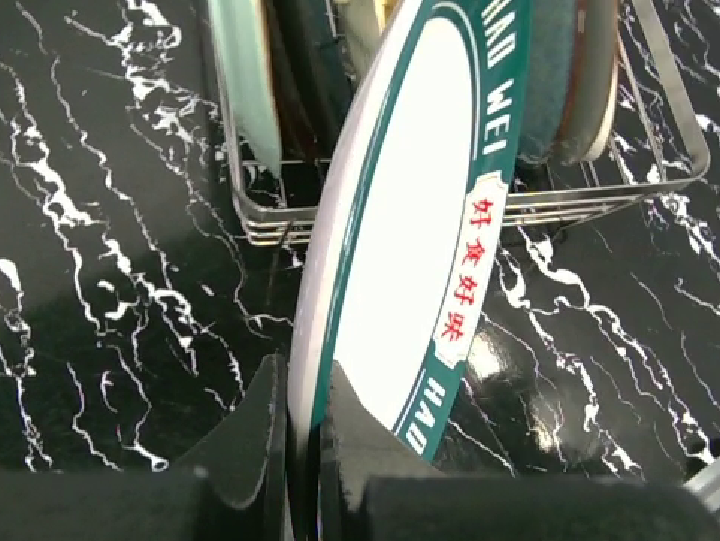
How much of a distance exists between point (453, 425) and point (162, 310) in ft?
0.719

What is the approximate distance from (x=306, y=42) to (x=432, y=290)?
0.138m

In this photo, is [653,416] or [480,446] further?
[653,416]

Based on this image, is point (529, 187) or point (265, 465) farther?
point (529, 187)

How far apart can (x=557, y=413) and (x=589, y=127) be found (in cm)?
20.4

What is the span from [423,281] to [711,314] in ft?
1.185

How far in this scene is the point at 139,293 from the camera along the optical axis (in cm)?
39.3

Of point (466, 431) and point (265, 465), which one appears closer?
point (265, 465)

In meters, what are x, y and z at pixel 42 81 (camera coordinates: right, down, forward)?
(-0.242, -0.144, 0.431)

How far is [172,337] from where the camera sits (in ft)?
1.274

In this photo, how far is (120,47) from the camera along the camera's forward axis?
1.495 feet

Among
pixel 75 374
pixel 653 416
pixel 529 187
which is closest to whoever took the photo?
pixel 75 374

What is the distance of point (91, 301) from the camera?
1.260 ft

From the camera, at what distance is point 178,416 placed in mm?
372

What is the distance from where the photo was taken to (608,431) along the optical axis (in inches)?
17.18

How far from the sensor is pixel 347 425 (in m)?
0.101

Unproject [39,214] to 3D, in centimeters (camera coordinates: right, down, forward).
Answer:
(-22.6, -4.0, 39.6)

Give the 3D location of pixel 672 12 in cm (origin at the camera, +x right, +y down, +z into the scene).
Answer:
(30.6, -25.2, 60.2)

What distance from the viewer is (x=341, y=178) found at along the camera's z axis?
0.099m

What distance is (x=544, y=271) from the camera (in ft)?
1.543

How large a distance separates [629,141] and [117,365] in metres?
0.464

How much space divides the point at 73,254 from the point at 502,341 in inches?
12.44

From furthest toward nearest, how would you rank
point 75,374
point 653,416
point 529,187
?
point 529,187 > point 653,416 > point 75,374
